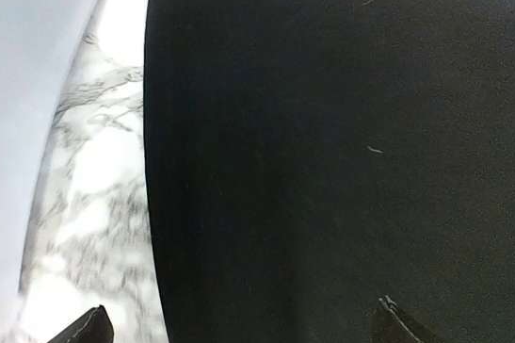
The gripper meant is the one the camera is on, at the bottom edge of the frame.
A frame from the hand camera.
Q: How far away does the black cloth at (339, 103) sit from the point where this was shot in millimeters?
A: Along the camera's viewing axis, the black cloth at (339, 103) is 207 millimeters out.
Q: I'm trying to aim at the black cloth at (339, 103) — tell me the sideways and up/down shift. (in millimeters)
A: To center the black cloth at (339, 103) on the tool axis, the gripper moves 67 millimeters right and 38 millimeters up.
